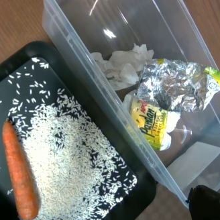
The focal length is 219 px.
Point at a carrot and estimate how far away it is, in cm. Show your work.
Position in the image: (19, 170)
Edge pixels: (8, 172), (29, 167)
Span in the image = √((29 - 8)² + (172 - 167)²) = 22 px
True span ≈ 2.6 cm
Depth = focal length × true span / span in the image = 219 × 2.6 / 22 = 25.9 cm
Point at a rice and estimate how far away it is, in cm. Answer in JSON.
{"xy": [65, 167], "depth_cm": 31.1}
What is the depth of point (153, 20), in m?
0.288
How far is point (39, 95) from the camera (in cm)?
29.4
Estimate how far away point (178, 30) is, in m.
0.267
